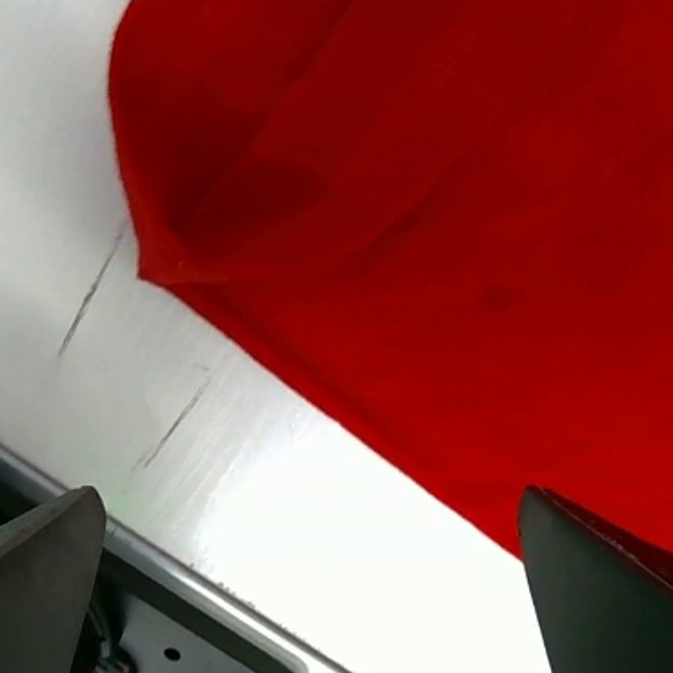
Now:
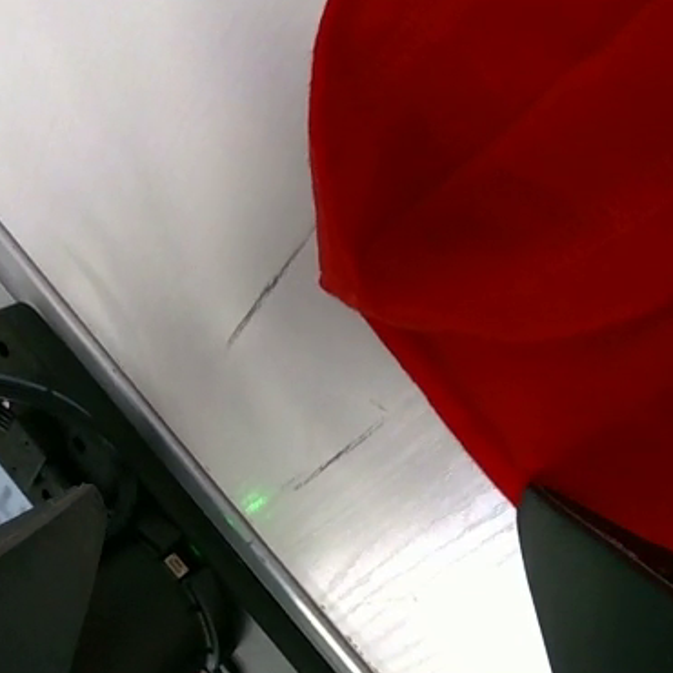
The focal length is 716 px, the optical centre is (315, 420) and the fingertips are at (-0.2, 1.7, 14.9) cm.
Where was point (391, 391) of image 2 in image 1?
[211, 353]
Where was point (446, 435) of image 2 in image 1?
[261, 372]
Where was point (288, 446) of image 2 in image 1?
[131, 430]
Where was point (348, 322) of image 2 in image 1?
[166, 305]
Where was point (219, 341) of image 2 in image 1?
[49, 356]
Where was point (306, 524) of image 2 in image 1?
[161, 495]
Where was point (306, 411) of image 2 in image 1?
[142, 394]
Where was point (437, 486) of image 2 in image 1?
[264, 419]
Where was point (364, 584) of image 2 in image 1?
[223, 529]
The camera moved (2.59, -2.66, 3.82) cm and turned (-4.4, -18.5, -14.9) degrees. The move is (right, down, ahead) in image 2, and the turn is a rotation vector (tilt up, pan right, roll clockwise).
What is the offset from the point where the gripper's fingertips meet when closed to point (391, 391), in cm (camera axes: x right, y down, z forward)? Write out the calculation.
In image 1: (211, 353)
Lens distortion: small
Corrected for the turn = (211, 353) rotated by (4.4, 18.5, 14.9) degrees = (471, 302)
Parallax in y = 302 - 391 = -89 px
Pixels from centre = 302 - 420 = -118 px
Depth = (focal length * move down - pixels from centre * move ahead) / parallax = (716 * (-2.66) - (-118) * 3.82) / (-89) = (-1904.56 - (-450.76)) / (-89) = -1453.8 / (-89) = 16.3 cm
Right of the camera = (x - centre x) * depth / focal length = (391 - 315) * 16.3 / 716 = 1.7 cm
Down from the camera = (y - centre y) * depth / focal length = (391 - 420) * 16.3 / 716 = -0.7 cm
Offset = (right, down, depth) - fingertips = (1.7, -0.7, 16.3) - (-0.2, 1.7, 14.9) = (1.9, -2.4, 1.4) cm
Between the fingers? no
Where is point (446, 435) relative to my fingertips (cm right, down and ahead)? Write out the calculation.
In image 1: (261, 372)
Lens distortion: small
Corrected for the turn = (261, 372) rotated by (4.4, 18.5, 14.9) degrees = (516, 332)
Parallax in y = 332 - 435 = -103 px
Pixels from centre = 332 - 420 = -88 px
Depth = (focal length * move down - pixels from centre * move ahead) / parallax = (716 * (-2.66) - (-88) * 3.82) / (-103) = (-1904.56 - (-336.16)) / (-103) = -1568.4 / (-103) = 15.2 cm
Right of the camera = (x - centre x) * depth / focal length = (446 - 315) * 15.2 / 716 = 2.8 cm
Down from the camera = (y - centre y) * depth / focal length = (435 - 420) * 15.2 / 716 = 0.3 cm
Offset = (right, down, depth) - fingertips = (2.8, 0.3, 15.2) - (-0.2, 1.7, 14.9) = (3.0, -1.4, 0.3) cm
Between the fingers? maybe
